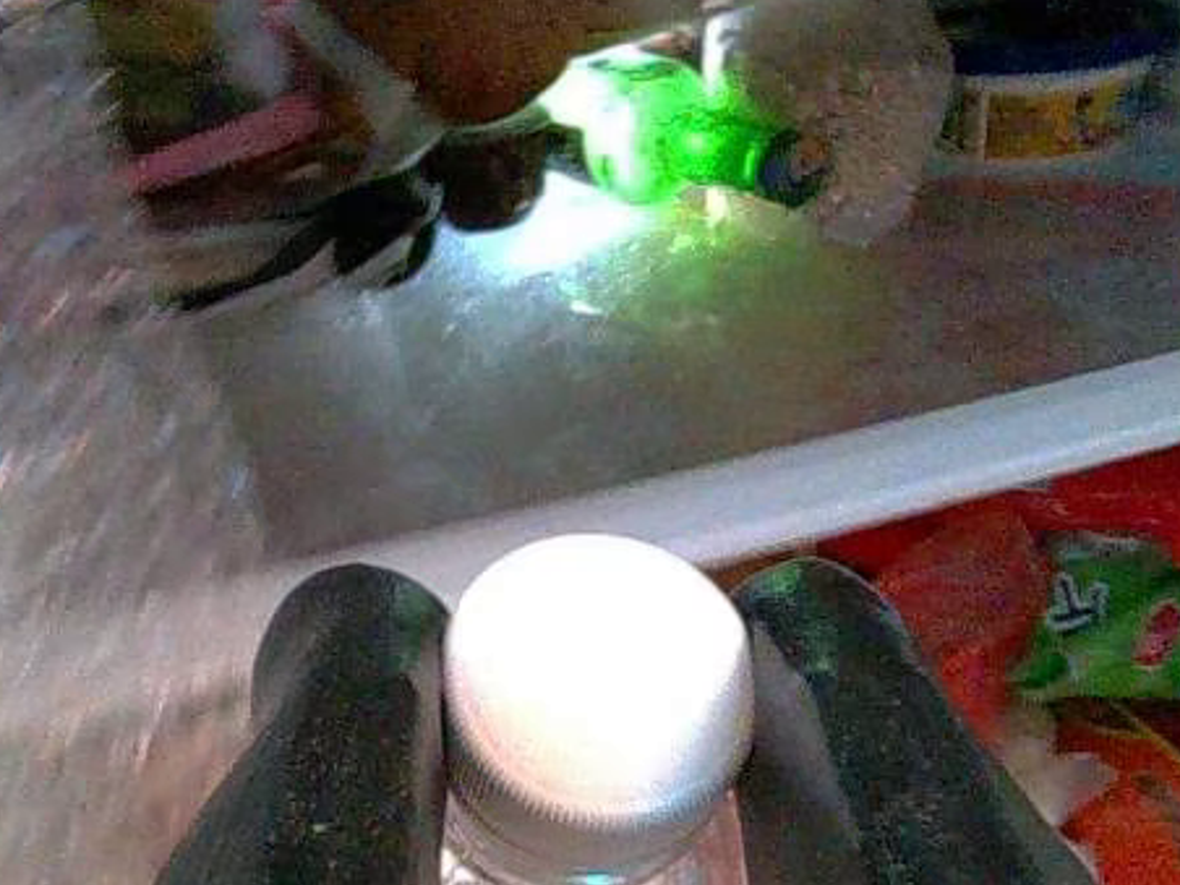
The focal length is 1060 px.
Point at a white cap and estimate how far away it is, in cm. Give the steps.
Location: (599, 682)
Edges: (597, 536), (597, 870)
Size in pixels = 870 - 536 = 334 px
Physical size ≈ 3.0 cm
Distance from the camera = focal length × physical size / size in pixels = 1060 × 3.0 / 334 = 9.5 cm
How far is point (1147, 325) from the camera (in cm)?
37.5
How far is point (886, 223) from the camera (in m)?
0.440
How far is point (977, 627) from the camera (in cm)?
38.6
